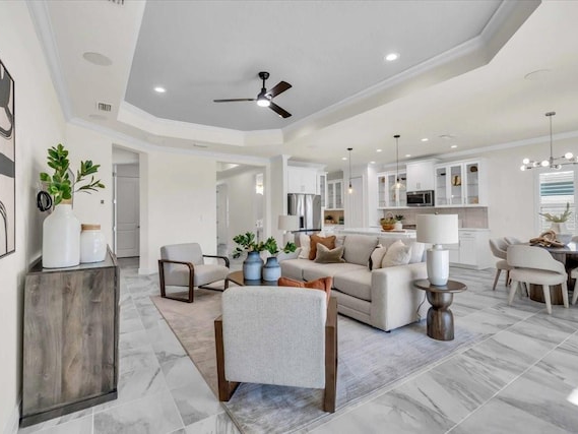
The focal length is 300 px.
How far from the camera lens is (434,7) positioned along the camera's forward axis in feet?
7.92

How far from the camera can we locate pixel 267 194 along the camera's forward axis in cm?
758

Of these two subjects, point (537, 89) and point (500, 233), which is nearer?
point (537, 89)

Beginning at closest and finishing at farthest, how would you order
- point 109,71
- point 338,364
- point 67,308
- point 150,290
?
point 67,308 < point 338,364 < point 109,71 < point 150,290

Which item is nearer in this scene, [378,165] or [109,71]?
[109,71]

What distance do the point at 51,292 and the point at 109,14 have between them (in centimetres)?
193

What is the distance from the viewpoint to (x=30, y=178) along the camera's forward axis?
218cm

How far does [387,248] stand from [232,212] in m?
7.03

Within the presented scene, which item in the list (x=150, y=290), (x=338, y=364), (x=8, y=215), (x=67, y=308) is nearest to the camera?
(x=8, y=215)

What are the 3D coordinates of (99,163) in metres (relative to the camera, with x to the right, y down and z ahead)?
(-3.08, -0.88, 4.94)

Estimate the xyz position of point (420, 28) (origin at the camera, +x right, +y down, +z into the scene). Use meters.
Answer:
(1.20, -1.71, 2.70)

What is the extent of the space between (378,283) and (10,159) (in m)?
2.96

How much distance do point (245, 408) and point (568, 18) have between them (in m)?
3.65

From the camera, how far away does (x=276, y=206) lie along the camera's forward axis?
291 inches

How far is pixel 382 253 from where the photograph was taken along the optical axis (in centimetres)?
380

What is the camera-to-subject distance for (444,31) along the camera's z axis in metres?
2.73

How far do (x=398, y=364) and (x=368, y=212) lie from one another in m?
6.38

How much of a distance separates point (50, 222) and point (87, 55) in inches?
64.0

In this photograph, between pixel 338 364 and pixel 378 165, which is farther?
pixel 378 165

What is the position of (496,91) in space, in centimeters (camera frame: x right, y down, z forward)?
(248, -150, 353)

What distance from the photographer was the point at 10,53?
1691mm

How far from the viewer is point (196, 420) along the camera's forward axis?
1.84 m

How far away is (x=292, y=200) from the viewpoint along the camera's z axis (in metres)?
7.32
